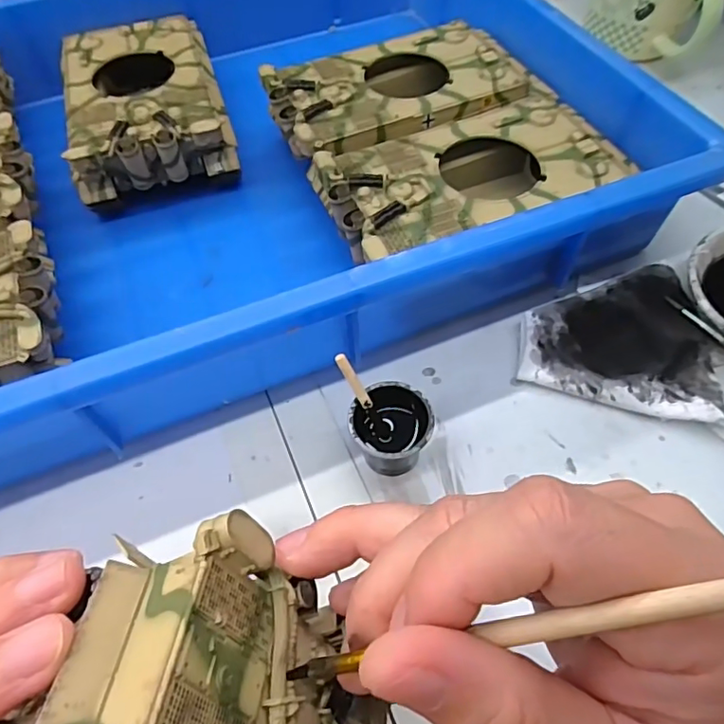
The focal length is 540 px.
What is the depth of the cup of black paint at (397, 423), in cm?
25.5
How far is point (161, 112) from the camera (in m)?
0.350
